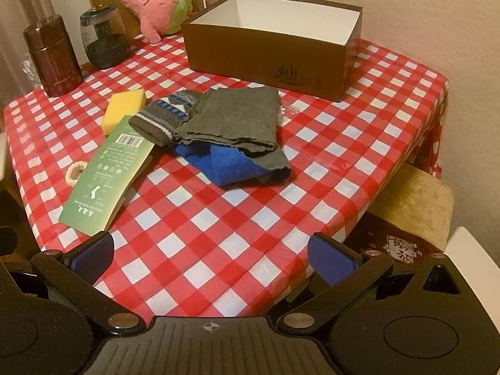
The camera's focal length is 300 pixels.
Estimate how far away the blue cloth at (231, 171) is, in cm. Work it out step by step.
Physical size ≈ 5.0 cm
Edge pixels: (230, 185), (233, 147)
Apparent size = √((233 - 230)² + (185 - 147)²) = 38 px
Depth = focal length · physical size / apparent size = 300 · 5.0 / 38 = 39.5 cm
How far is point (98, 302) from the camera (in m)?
0.063
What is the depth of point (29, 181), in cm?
47.0
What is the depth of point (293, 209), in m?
0.367
